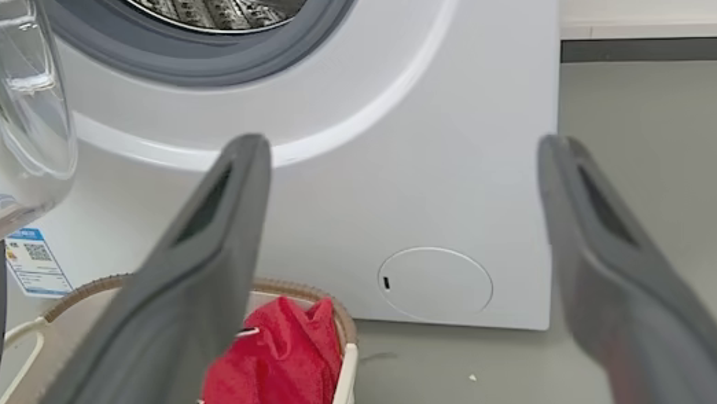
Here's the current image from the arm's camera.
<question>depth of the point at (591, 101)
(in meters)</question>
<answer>1.039 m</answer>
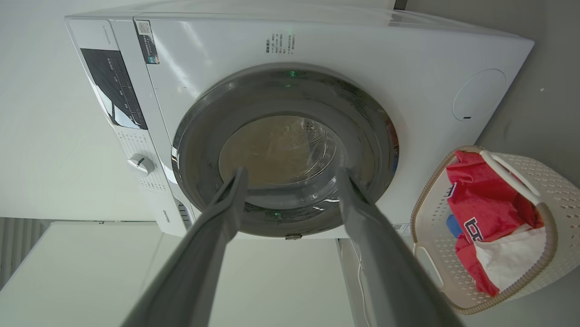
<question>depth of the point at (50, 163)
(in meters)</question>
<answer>1.179 m</answer>
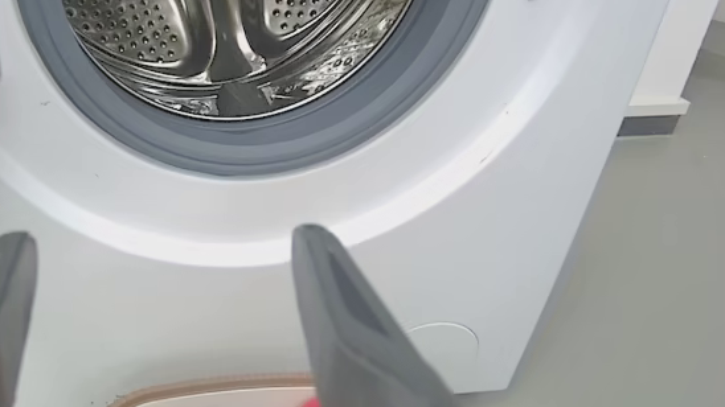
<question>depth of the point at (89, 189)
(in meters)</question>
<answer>0.493 m</answer>
